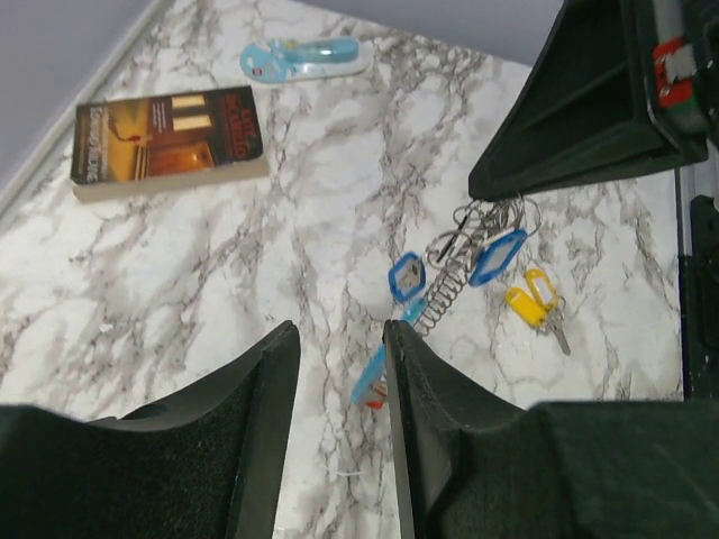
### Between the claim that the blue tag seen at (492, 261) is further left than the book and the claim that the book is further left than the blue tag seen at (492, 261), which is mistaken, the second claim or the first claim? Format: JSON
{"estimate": "the first claim"}

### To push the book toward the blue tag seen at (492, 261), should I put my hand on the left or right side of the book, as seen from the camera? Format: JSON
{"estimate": "left"}

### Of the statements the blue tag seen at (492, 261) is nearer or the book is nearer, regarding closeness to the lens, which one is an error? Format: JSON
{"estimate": "the book is nearer"}

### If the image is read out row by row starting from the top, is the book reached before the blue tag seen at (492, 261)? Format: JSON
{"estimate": "yes"}

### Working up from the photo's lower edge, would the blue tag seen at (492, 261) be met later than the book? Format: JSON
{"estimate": "no"}

